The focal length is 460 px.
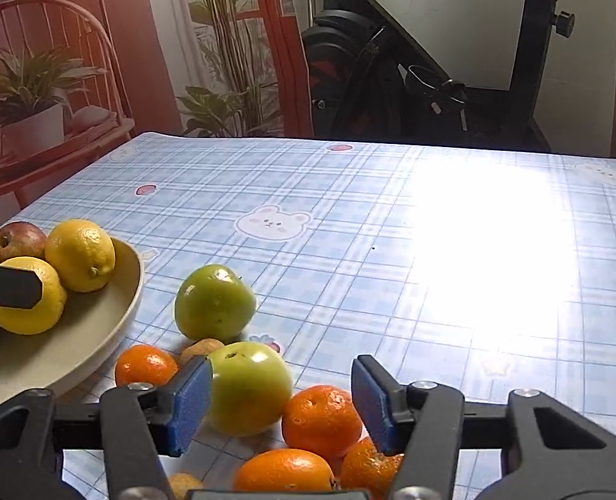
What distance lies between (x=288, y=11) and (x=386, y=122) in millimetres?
394

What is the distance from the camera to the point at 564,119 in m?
1.085

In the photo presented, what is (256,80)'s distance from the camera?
1119mm

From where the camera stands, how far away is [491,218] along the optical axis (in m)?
0.347

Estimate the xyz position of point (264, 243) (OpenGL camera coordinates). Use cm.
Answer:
(-3.4, 0.5, -36.9)

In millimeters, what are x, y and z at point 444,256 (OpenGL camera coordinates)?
(96, -4, -318)

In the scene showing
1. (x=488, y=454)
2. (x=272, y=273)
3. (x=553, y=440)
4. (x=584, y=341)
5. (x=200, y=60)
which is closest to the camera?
(x=553, y=440)

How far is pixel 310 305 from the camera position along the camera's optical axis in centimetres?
29.9

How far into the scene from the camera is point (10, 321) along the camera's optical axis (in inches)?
10.66

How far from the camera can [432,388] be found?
3.86 inches

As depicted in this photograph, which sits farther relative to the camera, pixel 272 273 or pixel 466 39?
pixel 466 39

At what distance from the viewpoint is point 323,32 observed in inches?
46.63

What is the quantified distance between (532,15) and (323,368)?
2.800 feet

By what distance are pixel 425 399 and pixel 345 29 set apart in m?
1.210

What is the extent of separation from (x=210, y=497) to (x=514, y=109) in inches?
40.11

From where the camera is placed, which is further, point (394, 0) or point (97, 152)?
point (394, 0)

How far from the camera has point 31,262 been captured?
11.28 inches

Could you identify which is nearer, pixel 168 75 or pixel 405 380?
pixel 405 380

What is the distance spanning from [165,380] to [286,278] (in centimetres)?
12.6

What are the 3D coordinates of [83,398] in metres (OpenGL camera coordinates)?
(-0.135, -0.091, -0.252)

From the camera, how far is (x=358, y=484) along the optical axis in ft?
0.507

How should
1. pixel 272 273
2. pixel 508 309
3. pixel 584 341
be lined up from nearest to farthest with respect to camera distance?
pixel 584 341 < pixel 508 309 < pixel 272 273

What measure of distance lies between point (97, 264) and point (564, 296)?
0.318 metres
